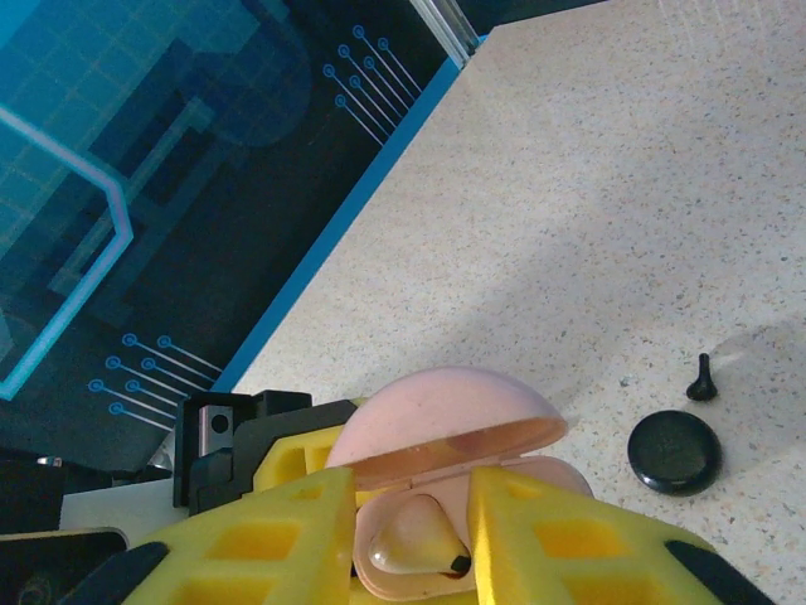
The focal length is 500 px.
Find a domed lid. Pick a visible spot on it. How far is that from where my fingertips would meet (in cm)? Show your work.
Where the fingertips would meet: at (412, 490), depth ≈ 9.3 cm
Domed lid: at (443, 416), depth ≈ 8.6 cm
Forward = object depth - fingertip depth = 8.6 - 9.3 = -0.7 cm
Right of the fingertips ≈ 0.5 cm
Down from the fingertips ≈ -1.6 cm
Straight-line distance = √(forward² + right² + down²) = √((-0.7)² + 0.5² + (-1.6)²) = 1.8 cm
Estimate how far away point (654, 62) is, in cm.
47.9
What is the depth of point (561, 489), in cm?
7.8
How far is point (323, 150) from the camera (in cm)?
73.7
